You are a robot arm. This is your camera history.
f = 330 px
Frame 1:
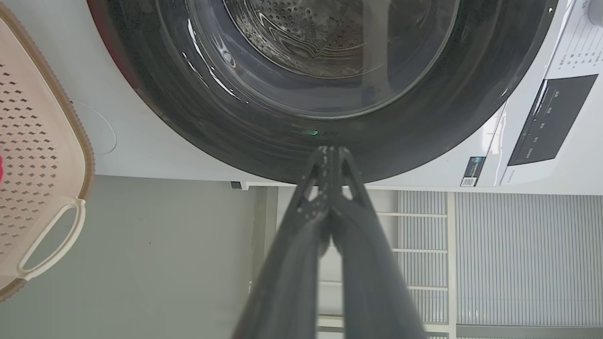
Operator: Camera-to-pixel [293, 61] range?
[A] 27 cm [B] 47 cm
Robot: [B]
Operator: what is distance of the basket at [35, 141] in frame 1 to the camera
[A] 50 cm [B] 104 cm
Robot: [A]
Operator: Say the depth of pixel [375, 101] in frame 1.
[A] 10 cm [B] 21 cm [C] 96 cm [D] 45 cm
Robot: [D]
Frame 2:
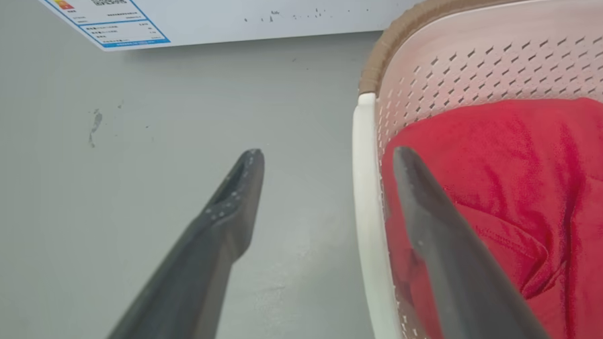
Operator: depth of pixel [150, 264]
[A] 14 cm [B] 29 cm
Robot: [B]
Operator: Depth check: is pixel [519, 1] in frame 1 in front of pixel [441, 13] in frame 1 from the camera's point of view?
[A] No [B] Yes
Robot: [B]
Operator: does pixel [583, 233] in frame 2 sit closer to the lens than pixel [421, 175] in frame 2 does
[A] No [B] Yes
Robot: [A]
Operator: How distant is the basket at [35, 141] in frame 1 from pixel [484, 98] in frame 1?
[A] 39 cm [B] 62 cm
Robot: [B]
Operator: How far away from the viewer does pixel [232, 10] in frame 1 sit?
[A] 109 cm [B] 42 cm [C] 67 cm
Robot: [B]
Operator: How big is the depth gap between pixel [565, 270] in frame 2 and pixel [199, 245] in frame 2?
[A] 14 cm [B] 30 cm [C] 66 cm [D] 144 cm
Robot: [A]
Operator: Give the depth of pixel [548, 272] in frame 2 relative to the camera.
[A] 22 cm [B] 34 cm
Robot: [A]
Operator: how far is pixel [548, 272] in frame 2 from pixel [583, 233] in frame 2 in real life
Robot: 4 cm
